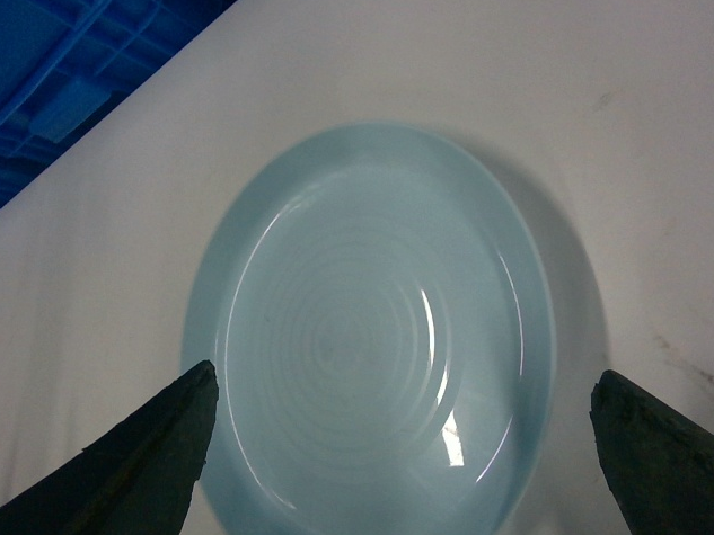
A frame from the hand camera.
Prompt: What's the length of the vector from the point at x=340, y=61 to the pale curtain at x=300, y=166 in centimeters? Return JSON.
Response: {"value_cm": null}

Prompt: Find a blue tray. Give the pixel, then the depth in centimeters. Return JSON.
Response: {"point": [68, 70], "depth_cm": 36.8}

